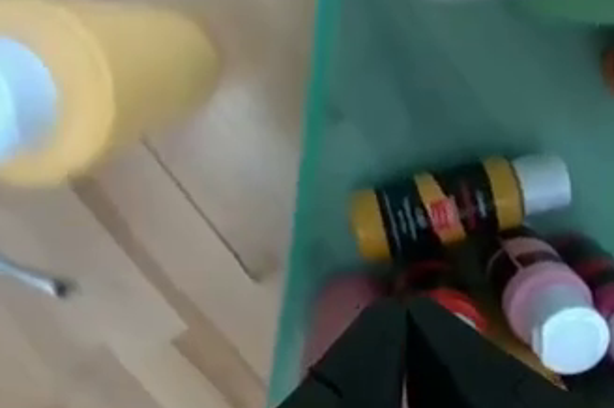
In camera depth, does carrying the small yellow bottle located at (x=42, y=77) to the pink bottle located at (x=553, y=317) take it farther from the lens or closer to the lens?
Answer:
farther
Where is the pink bottle located at (x=553, y=317) vertically in the frame compared to the small yellow bottle located at (x=42, y=77), up or down?
Answer:
down
Quick check: is the pink bottle located at (x=553, y=317) more than 0.01 metres wide?
Answer:
yes
Compared with the pink bottle located at (x=553, y=317), is the small yellow bottle located at (x=42, y=77) further right or left in the photo?
Answer:
left
